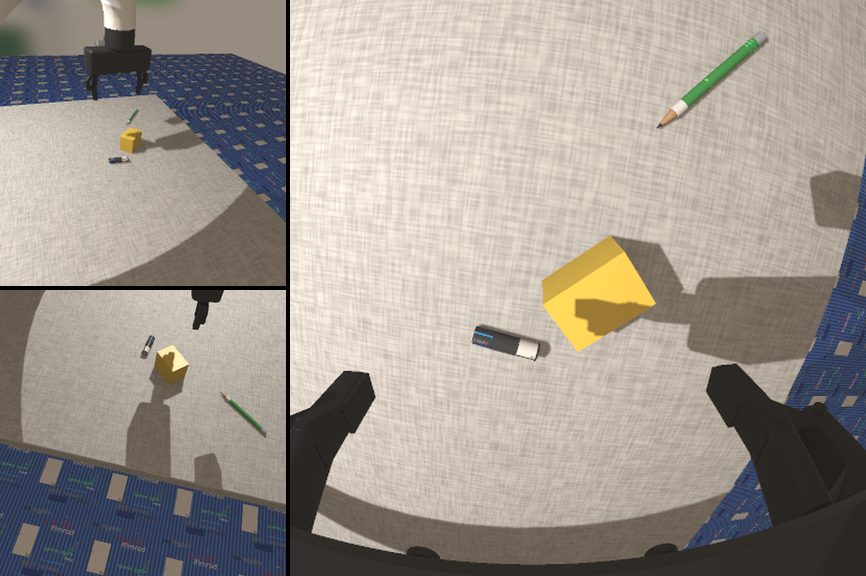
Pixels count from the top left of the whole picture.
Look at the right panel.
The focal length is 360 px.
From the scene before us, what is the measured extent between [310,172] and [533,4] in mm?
203

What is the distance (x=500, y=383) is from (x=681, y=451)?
198 mm

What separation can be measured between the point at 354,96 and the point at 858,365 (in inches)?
85.68

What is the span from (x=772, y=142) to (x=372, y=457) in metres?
0.472

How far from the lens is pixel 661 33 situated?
0.204 meters

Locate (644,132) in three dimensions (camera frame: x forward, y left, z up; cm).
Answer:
(22.8, -4.7, 10.4)

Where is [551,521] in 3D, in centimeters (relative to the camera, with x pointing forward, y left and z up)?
(35.9, 2.1, -27.0)

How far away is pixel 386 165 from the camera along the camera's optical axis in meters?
0.217

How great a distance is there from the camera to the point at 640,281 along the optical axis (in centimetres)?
21.5

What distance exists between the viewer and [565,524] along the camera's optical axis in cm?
36.4

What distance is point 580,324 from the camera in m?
0.221

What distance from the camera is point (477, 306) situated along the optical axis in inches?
10.22

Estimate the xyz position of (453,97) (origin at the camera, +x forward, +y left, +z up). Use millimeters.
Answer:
(207, 79, 127)

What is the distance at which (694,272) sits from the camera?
0.874ft

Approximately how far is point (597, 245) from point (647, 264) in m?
0.042

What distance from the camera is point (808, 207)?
257 millimetres

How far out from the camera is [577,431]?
12.18 inches
